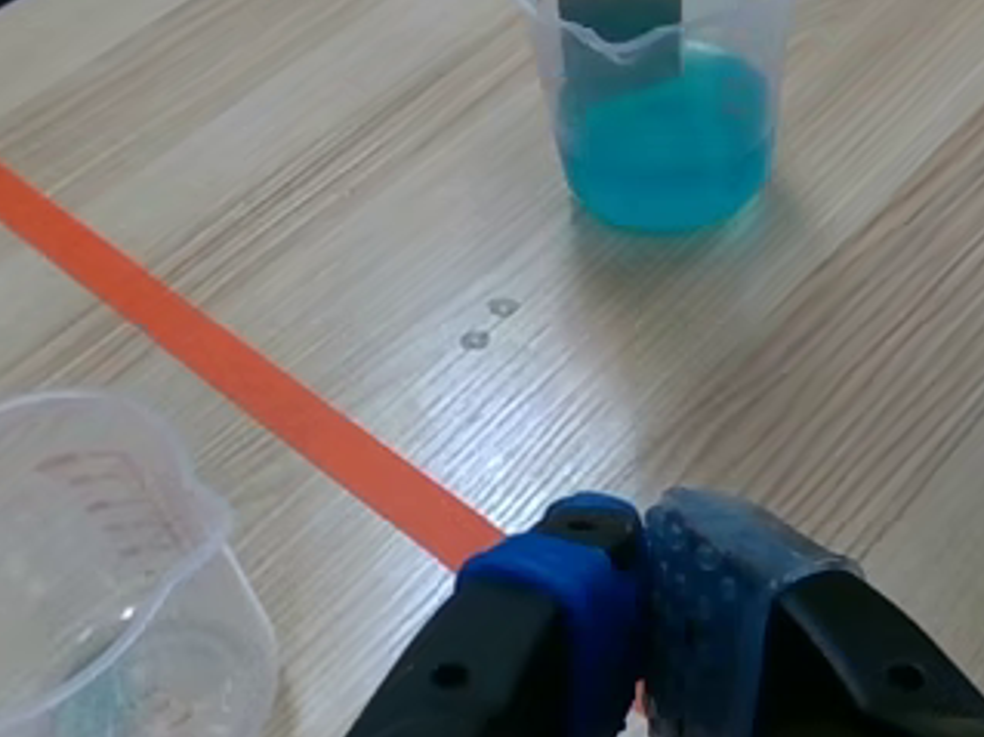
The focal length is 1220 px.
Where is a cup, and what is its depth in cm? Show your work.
Position in the image: (664, 115)
Edge pixels: (546, 100), (787, 32)
Apparent size = sqrt((787 - 546)^2 + (100 - 32)^2) = 250 px
Real size: about 8.1 cm
Distance = focal length * real size / apparent size = 1220 * 8.1 / 250 = 39.5 cm
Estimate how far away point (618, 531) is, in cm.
9.8
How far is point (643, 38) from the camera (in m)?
0.365
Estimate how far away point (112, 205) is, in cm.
47.6
